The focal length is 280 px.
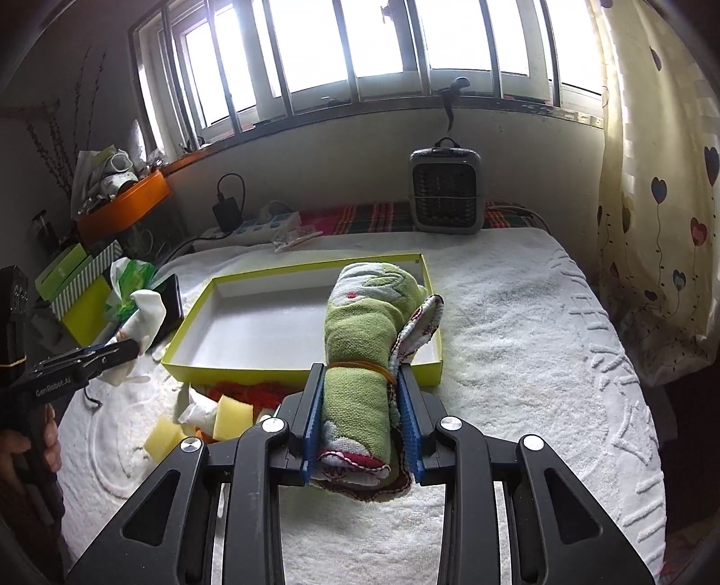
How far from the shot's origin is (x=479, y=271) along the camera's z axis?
0.305 metres

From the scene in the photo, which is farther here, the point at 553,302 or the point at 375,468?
the point at 553,302

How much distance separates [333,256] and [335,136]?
11.06 inches

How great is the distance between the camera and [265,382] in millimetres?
222

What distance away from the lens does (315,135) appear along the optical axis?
481mm

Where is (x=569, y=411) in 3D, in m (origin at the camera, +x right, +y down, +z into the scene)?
(0.173, 0.090, 0.165)

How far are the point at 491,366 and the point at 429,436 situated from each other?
0.175 meters

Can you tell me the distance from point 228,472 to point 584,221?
0.710 m

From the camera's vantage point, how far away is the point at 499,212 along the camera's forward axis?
1.496 ft

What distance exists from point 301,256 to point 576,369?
0.377 metres

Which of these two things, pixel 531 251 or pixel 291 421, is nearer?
pixel 291 421

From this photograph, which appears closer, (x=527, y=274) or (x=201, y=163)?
(x=527, y=274)

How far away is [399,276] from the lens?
0.137 m

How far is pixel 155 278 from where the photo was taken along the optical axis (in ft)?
1.503

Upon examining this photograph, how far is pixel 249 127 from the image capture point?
501 mm

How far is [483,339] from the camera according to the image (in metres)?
0.242

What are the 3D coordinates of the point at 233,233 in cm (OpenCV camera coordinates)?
(-25.5, -14.1, 51.9)

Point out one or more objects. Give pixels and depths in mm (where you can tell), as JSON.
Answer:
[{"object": "green rolled towel", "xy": [358, 360], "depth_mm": 108}, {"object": "barred window", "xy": [383, 45]}, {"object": "small heater", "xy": [444, 197], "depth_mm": 364}]
